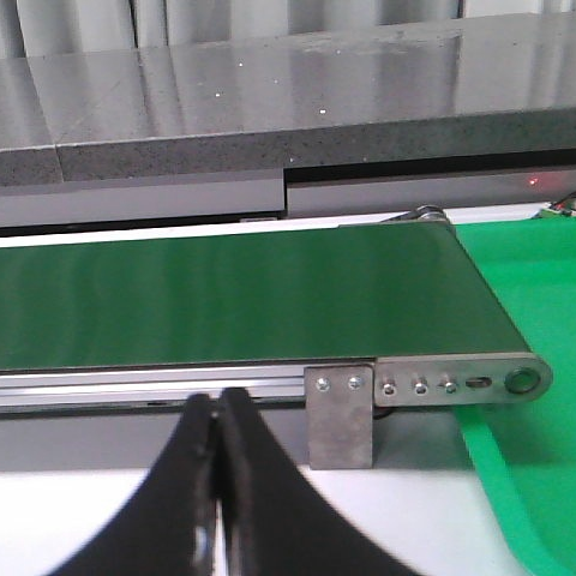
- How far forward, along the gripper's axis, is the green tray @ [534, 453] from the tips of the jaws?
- About 16.5 cm
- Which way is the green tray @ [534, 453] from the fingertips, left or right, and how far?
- 17.2 cm right
